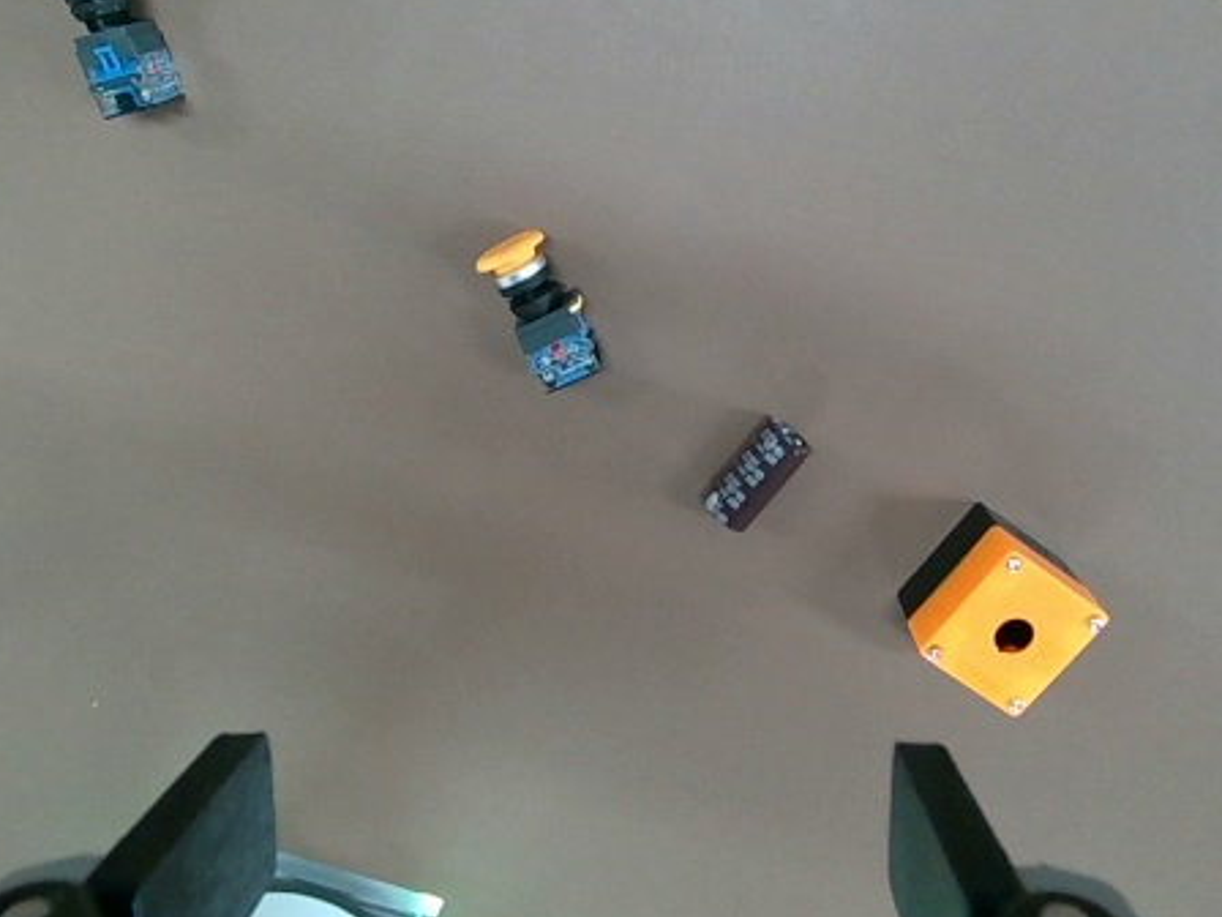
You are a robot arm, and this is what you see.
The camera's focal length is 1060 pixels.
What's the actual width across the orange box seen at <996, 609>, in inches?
3.6 in
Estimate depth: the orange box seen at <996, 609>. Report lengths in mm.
562 mm
